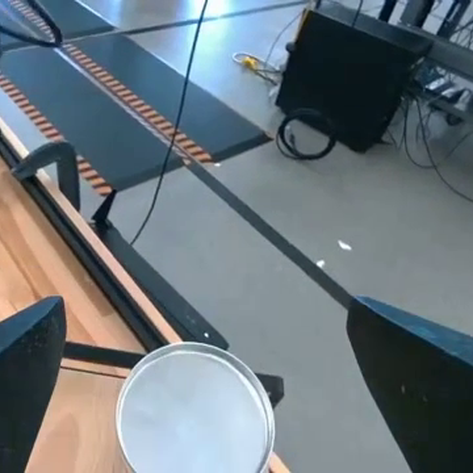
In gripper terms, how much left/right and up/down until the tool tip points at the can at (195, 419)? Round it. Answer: left: 0cm, down: 8cm
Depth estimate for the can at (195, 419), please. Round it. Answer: 18cm
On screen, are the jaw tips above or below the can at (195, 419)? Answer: above
